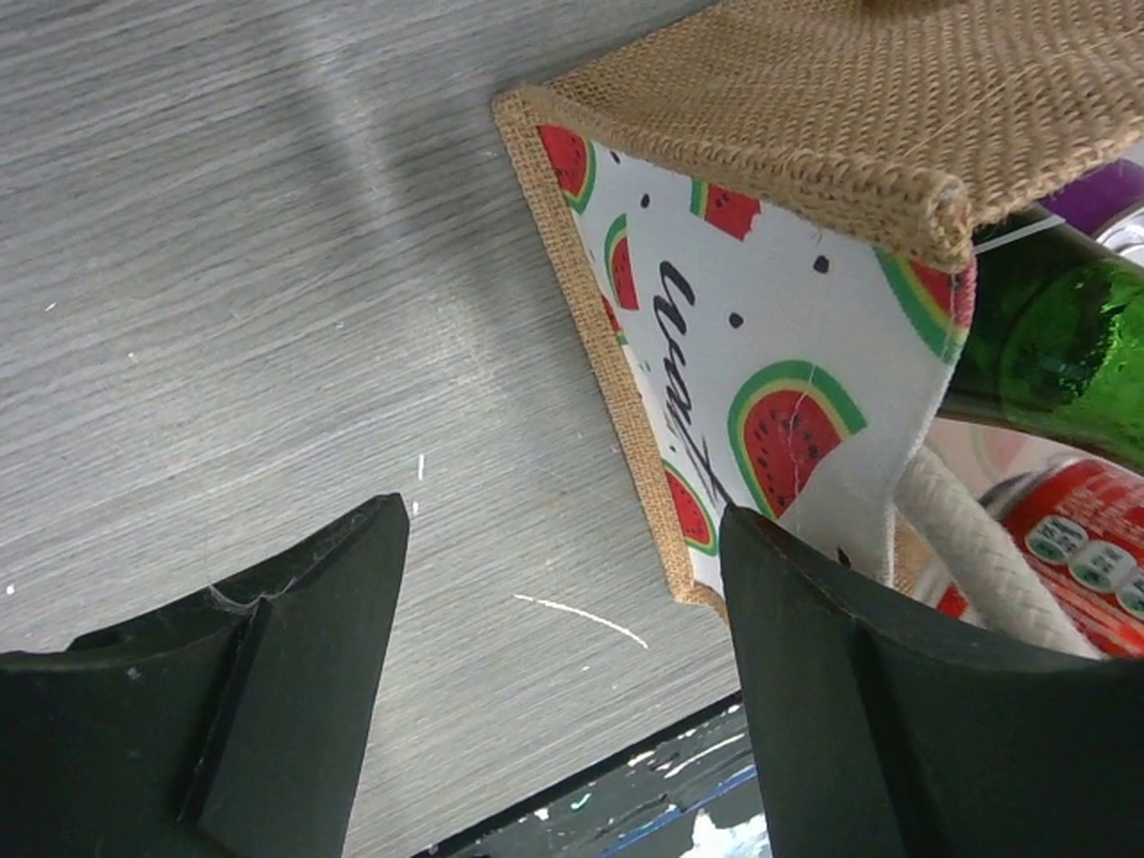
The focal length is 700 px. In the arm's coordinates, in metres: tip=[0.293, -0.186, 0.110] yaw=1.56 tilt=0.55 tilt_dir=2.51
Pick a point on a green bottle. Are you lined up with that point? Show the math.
Green bottle: pixel (1050, 367)
Spot straight below the gripper: (463, 360)
Gap right in the picture ≈ 0.061 m
Gap up in the picture ≈ 0.045 m
Picture right, in the arm's axes = (cos(yaw), sin(yaw)) = (cos(1.56), sin(1.56)) = (0.011, 1.000)
Picture up, in the arm's axes = (-sin(yaw), cos(yaw)) = (-1.000, 0.011)
Move = gap right × picture right + gap up × picture up = 0.061 × (0.011, 1.000) + 0.045 × (-1.000, 0.011) = (-0.044, 0.061) m
New position = tip + move = (0.293, -0.186) + (-0.044, 0.061) = (0.249, -0.125) m
Length of the move = √((-0.044)² + 0.061²) = 0.075 m
Lined up (within 0.02 m)? 0.075 ≥ 0.02, so no
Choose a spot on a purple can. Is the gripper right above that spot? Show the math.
Purple can: pixel (1101, 204)
Spot straight below the gripper: (463, 360)
Gap right in the picture ≈ 0.118 m
Gap up in the picture ≈ 0.061 m
Picture right, in the arm's axes = (cos(yaw), sin(yaw)) = (cos(1.56), sin(1.56)) = (0.011, 1.000)
Picture up, in the arm's axes = (-sin(yaw), cos(yaw)) = (-1.000, 0.011)
Move = gap right × picture right + gap up × picture up = 0.118 × (0.011, 1.000) + 0.061 × (-1.000, 0.011) = (-0.060, 0.119) m
New position = tip + move = (0.293, -0.186) + (-0.060, 0.119) = (0.233, -0.067) m
Length of the move = √((-0.060)² + 0.119²) = 0.133 m
Lined up (within 0.02 m)? 0.133 ≥ 0.02, so no
